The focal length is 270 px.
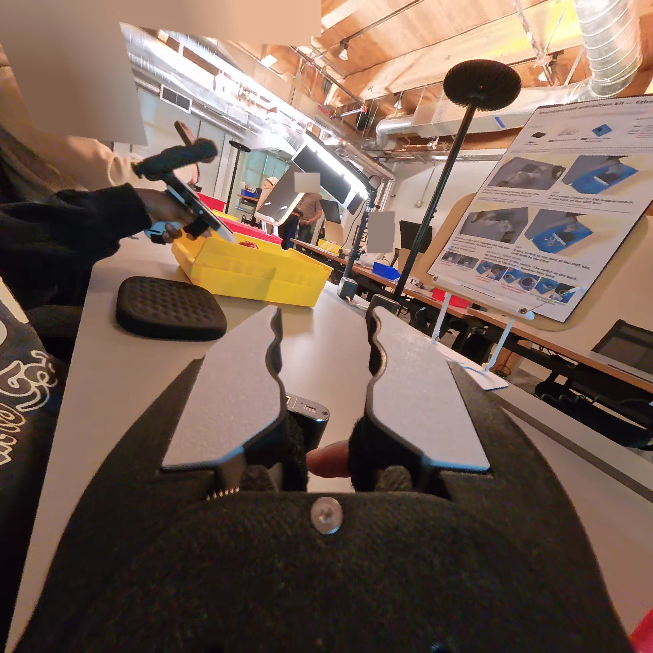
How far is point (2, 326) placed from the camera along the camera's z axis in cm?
22.2

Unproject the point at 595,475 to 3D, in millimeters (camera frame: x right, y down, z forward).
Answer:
(349, 195, 356)

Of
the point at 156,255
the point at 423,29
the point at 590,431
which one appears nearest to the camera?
the point at 590,431

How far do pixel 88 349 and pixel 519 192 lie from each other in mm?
765

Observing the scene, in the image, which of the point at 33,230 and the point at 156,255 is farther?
the point at 156,255

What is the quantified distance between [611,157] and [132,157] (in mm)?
1135

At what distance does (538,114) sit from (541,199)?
0.239m

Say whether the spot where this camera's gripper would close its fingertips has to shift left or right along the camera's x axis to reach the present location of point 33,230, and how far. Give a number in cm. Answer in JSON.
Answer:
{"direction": "left", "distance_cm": 36.2}

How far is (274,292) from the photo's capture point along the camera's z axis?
1.886 feet

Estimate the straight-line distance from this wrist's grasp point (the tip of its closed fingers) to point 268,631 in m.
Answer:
0.118

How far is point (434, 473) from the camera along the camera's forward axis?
0.204ft

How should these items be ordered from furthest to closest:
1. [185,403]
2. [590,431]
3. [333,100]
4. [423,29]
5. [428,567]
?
[333,100]
[423,29]
[590,431]
[185,403]
[428,567]

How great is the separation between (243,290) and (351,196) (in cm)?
61.8

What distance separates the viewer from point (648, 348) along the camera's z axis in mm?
1728

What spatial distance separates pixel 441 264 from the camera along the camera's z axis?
641mm

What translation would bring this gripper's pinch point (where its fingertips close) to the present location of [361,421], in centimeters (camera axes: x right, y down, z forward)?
(2.9, 8.9, 8.6)

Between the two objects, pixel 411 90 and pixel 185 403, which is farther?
pixel 411 90

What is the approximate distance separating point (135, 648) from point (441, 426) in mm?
67

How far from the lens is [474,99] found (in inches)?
62.01

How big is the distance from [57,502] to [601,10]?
3113 mm

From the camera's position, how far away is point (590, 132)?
527 mm

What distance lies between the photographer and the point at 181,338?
0.330 m

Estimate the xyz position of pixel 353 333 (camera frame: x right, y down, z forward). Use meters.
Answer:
(0.056, 0.015, 0.575)

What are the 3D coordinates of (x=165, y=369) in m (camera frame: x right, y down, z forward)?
(-0.157, 0.042, 0.267)

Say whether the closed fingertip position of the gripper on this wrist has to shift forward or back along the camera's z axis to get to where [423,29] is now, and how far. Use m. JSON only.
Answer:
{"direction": "forward", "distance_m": 3.072}

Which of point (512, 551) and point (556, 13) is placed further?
point (556, 13)

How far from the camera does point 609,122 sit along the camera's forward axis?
0.513 m
